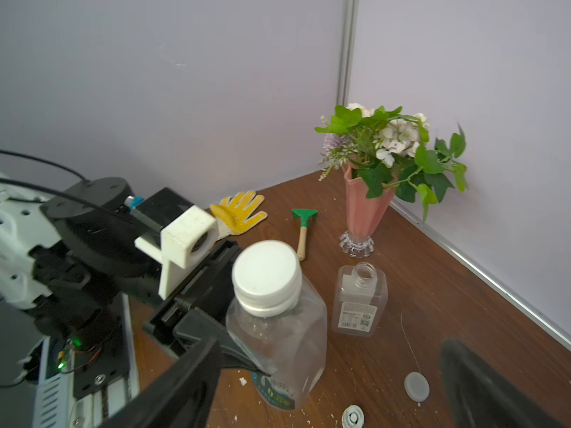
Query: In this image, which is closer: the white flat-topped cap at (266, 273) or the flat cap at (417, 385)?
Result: The white flat-topped cap
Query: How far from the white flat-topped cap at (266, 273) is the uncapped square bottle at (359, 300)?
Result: 29.7 cm
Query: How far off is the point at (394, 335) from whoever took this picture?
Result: 46.2 cm
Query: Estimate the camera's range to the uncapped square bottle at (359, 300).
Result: 38.7 cm
